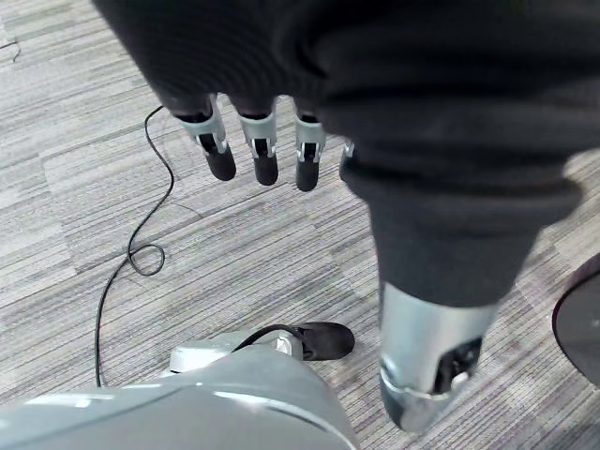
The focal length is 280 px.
What distance separates the spot at (194, 428) from the spot at (101, 337)?
A: 27.2 inches
B: 13.4 inches
C: 19.1 inches
C

What distance separates the spot at (525, 138) from the spot at (353, 205)?
A: 15.7 inches
B: 23.1 inches
B

What distance separates the spot at (157, 149) from the spot at (435, 389)?
A: 47.8 inches
B: 28.5 inches
C: 80.2 inches
B

Which one is deeper in the image, the spot at (73, 69) or the spot at (101, 337)?
A: the spot at (101, 337)
B: the spot at (73, 69)
B

